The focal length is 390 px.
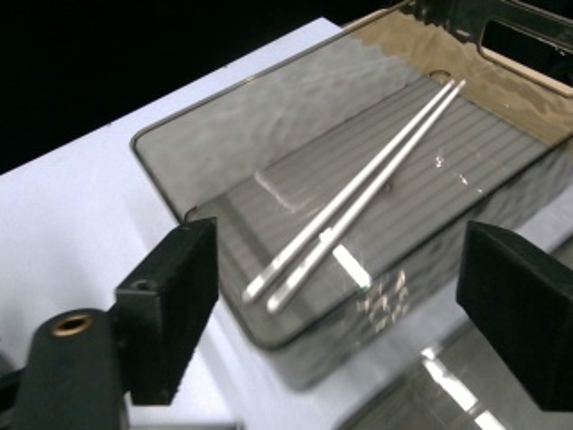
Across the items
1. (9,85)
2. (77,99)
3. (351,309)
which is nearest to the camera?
(351,309)

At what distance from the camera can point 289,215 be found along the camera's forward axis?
0.268 metres

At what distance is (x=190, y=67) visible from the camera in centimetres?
58.8

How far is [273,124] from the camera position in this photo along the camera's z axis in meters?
0.277

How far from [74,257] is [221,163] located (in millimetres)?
123

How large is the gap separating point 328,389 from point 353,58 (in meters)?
0.220

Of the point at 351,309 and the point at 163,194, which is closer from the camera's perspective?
the point at 351,309

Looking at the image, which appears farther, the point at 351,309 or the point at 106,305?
the point at 106,305

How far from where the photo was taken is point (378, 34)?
0.278 m

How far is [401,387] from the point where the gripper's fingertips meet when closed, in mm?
121

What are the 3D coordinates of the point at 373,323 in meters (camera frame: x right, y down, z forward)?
(0.042, 0.053, 0.188)

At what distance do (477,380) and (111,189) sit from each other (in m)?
0.284

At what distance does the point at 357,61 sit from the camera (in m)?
0.283

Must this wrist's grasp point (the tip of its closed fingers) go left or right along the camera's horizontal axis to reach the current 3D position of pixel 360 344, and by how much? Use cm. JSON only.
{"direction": "right", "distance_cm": 2.7}

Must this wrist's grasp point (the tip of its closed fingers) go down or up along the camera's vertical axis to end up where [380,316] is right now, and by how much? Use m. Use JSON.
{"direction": "down", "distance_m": 0.042}

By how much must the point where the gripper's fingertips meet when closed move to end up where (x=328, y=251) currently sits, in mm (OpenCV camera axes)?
(14, 17, 133)

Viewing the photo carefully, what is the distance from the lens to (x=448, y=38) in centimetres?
31.0

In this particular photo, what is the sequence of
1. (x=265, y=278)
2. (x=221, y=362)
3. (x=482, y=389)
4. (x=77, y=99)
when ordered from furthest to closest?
(x=77, y=99) > (x=265, y=278) > (x=221, y=362) > (x=482, y=389)

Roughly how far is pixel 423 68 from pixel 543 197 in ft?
0.533

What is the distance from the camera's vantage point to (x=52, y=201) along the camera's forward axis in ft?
1.035

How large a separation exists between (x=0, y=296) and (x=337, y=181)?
243 millimetres

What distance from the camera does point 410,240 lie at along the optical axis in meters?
0.239

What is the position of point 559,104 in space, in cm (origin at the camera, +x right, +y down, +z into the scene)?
(18.6, -7.5, 25.7)

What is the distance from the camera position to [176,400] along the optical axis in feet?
0.685

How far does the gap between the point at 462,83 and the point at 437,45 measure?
1.49 inches

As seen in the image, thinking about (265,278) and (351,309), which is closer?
(351,309)

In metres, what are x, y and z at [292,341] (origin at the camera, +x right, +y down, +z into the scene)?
(0.002, 0.045, 0.139)
